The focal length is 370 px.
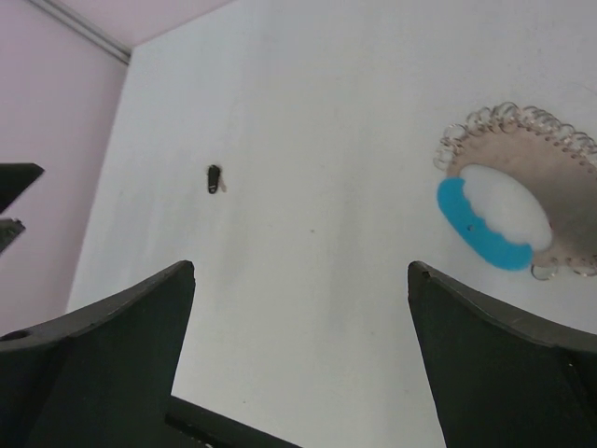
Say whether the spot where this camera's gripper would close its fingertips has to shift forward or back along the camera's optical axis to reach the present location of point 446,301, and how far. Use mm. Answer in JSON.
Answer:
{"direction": "back", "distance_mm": 41}

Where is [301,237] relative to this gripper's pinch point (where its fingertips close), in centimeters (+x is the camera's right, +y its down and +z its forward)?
(0.0, -0.2, 32.1)

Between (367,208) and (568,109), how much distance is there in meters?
0.215

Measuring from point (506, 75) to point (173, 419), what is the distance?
60.5cm

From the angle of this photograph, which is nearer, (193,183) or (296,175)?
(296,175)

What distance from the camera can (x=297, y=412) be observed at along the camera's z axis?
41.7 cm

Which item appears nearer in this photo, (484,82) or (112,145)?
(484,82)

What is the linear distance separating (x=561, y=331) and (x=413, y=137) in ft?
1.219

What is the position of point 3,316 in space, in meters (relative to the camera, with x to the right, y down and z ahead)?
(-0.584, 0.176, 0.703)

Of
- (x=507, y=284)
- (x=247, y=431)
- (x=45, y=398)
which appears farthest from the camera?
(x=247, y=431)

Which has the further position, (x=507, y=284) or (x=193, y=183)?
(x=193, y=183)

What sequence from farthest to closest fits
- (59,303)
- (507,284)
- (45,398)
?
(59,303) > (507,284) > (45,398)

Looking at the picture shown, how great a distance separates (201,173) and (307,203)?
9.04 inches

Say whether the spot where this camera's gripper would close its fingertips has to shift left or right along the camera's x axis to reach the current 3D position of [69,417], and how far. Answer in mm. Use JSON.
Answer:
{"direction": "left", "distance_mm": 45}

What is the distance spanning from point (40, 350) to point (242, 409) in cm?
44.7

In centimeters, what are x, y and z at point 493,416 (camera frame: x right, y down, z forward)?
(4.4, 4.3, 8.2)

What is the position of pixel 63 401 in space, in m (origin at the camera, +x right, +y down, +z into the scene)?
(-0.045, 0.033, 0.068)

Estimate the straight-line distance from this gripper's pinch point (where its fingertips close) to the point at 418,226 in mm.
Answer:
274

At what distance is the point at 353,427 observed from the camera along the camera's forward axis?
0.379 meters

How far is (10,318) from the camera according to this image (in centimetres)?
71.3

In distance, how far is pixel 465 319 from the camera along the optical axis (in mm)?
96

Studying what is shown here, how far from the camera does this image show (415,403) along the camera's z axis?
0.352m

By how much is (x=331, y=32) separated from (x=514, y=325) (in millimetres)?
544

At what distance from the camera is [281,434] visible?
1.381 feet

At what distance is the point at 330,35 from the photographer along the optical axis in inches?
20.88

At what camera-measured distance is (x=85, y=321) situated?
0.280 ft

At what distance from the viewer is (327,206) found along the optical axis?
46.1cm
